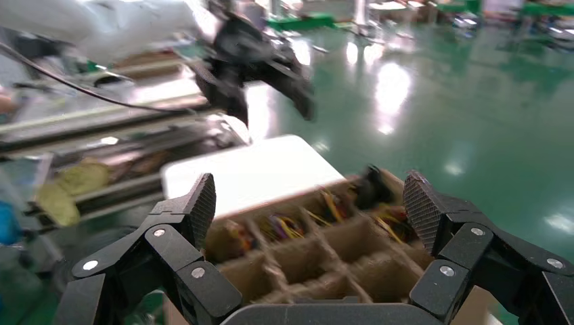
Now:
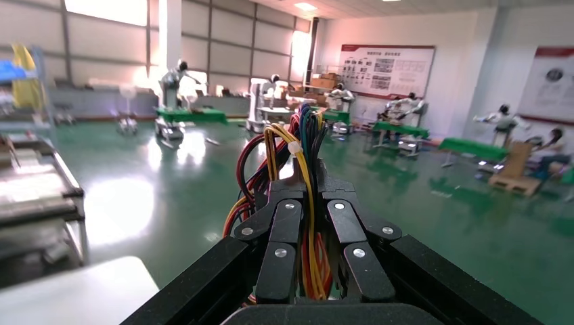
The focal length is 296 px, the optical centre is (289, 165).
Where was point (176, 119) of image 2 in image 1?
[285, 27]
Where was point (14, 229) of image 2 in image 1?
[204, 114]
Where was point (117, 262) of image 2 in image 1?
[285, 138]
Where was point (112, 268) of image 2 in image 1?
[282, 142]
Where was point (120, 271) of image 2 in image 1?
[290, 144]
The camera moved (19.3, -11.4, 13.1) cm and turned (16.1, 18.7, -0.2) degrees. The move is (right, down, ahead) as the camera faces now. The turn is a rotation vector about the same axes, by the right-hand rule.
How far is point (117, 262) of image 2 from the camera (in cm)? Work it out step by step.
In image 1: (285, 138)
Lens distortion: small
Corrected for the turn = (285, 138) rotated by (-16.1, -18.7, 0.2) degrees = (183, 223)
Disparity in x = 183 - 117 = 66 px
Pixels from centre = 183 - 289 = -106 px
Depth = (focal length * move right - pixels from centre * move ahead) / disparity = (296 * 19.3 - (-106) * 13.1) / 66 = (5712.8 - (-1388.6)) / 66 = 7101.4 / 66 = 107.6 cm
